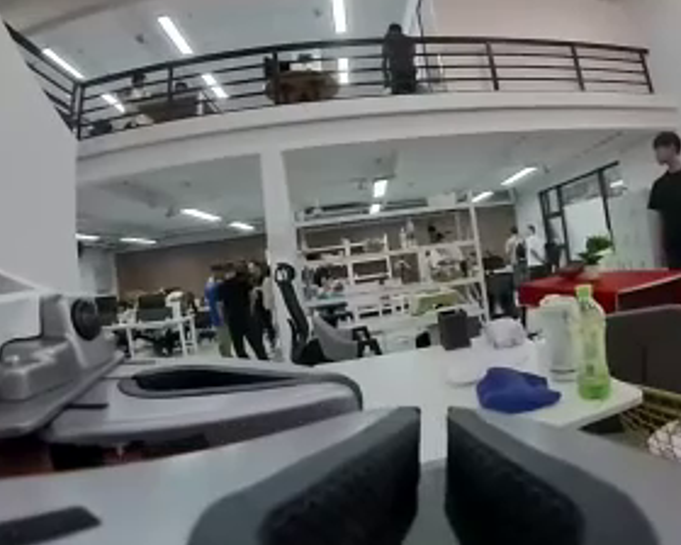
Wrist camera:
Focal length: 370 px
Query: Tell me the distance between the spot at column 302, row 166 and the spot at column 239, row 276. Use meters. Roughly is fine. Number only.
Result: 1.8
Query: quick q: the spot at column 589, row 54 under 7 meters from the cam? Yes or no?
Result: Yes
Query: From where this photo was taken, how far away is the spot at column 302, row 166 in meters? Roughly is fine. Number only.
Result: 4.3
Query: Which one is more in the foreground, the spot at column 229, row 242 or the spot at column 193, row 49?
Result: spot at column 193, row 49
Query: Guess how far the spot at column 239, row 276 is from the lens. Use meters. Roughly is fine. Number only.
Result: 5.1
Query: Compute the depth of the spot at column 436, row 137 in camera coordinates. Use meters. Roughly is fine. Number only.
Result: 3.7
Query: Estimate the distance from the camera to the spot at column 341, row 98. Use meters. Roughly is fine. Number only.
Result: 3.6
